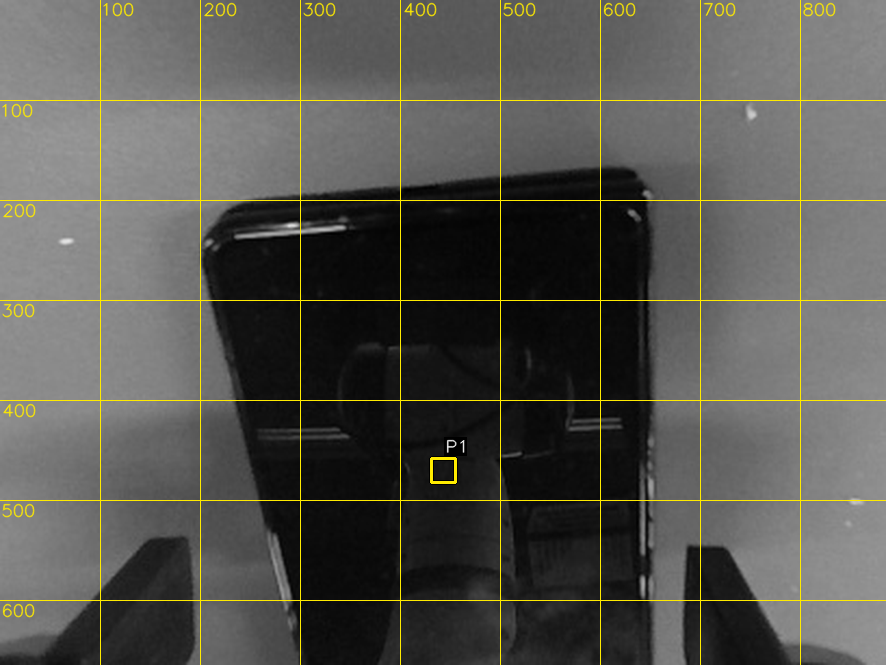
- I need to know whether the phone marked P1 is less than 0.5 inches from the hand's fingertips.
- no
